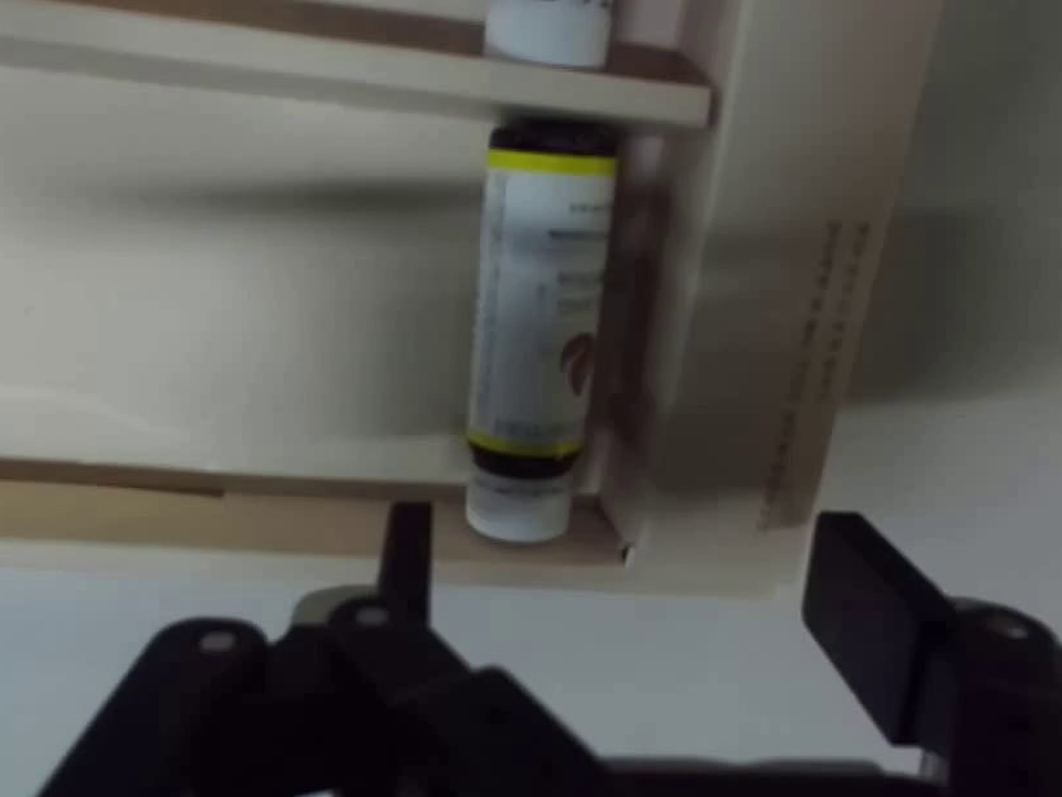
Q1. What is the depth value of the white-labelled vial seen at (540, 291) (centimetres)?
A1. It's about 16.5 centimetres away.

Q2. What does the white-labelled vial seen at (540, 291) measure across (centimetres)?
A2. About 2.2 centimetres across.

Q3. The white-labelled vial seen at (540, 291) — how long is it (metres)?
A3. Looks like 0.078 metres.

